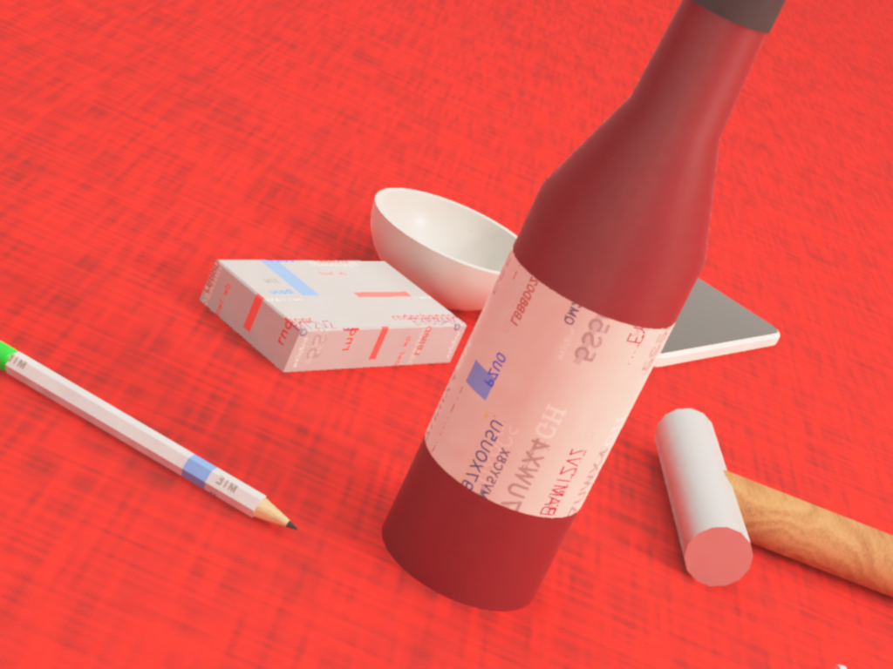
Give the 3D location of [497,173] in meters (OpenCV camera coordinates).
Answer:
(0.032, -0.100, 1.102)

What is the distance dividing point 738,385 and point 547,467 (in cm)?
36.5

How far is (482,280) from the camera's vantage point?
824 millimetres

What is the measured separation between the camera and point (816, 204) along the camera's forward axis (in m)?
1.403

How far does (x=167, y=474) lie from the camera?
60.1 centimetres

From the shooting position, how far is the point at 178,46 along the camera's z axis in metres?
1.064

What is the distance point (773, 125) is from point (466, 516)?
1105mm

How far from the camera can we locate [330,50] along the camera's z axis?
120.6cm

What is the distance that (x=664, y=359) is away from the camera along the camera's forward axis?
2.952 feet

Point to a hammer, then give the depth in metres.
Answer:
(762, 510), 0.735 metres

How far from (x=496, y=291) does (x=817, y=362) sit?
0.479 m

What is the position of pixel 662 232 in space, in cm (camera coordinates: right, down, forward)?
(6.8, -3.2, 55.8)

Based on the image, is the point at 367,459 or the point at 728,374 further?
the point at 728,374

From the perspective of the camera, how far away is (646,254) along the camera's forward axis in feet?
1.827

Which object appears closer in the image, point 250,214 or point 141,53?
point 250,214

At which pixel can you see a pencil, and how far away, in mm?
(139, 436), 603 mm

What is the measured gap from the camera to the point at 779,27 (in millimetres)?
2246

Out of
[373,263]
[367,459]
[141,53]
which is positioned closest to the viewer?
[367,459]

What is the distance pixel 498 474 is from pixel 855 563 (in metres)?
0.225
